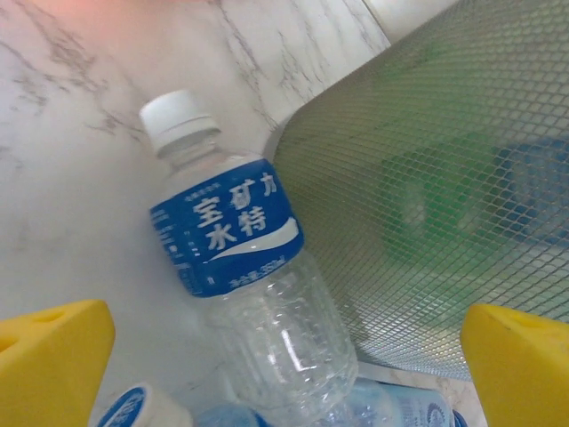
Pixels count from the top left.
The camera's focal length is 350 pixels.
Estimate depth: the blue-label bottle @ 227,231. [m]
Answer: 0.141 meters.
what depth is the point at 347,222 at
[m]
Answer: 0.173 meters.
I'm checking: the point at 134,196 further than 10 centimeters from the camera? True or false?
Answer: True.
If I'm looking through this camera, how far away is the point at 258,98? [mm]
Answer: 255 millimeters.
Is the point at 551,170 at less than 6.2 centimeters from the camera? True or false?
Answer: False.
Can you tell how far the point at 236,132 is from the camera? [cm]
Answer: 23.2 centimeters.
